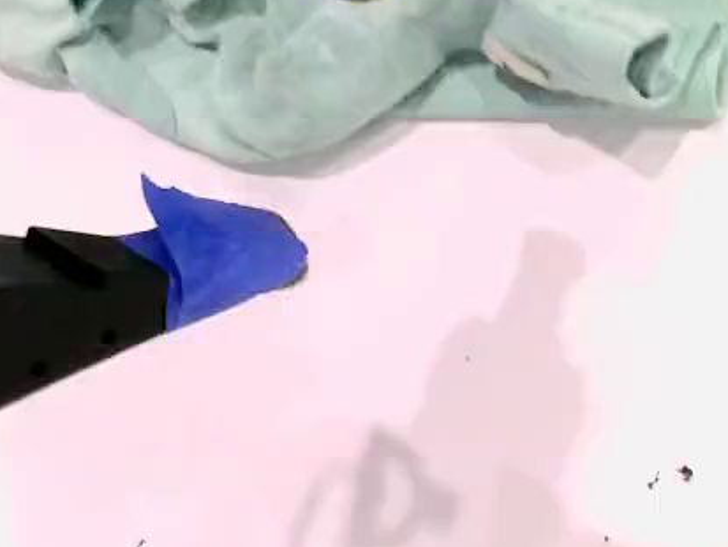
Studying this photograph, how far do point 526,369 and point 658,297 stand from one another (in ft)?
0.12

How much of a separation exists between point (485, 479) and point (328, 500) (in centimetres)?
5.3

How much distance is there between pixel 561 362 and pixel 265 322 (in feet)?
0.31

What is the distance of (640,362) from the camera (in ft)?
0.54

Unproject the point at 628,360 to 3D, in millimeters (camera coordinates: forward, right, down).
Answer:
(165, 62, 20)

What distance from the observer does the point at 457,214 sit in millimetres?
186

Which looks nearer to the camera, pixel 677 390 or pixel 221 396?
pixel 677 390

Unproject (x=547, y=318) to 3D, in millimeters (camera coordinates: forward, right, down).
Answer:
(175, 45, 11)

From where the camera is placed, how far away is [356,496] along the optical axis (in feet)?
0.68

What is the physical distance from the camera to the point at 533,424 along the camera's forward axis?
179 millimetres

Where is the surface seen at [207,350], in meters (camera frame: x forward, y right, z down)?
(0.237, -0.054, 0.027)

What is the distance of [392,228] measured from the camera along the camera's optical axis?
0.20 meters

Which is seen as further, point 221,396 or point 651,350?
point 221,396

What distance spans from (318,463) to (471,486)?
5.1cm

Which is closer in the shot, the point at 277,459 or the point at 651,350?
the point at 651,350

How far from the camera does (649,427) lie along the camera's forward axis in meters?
0.16

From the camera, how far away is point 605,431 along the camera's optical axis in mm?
168

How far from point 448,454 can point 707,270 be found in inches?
3.20

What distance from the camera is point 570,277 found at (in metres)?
0.17

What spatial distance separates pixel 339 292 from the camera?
0.21m

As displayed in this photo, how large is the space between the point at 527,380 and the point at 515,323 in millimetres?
15
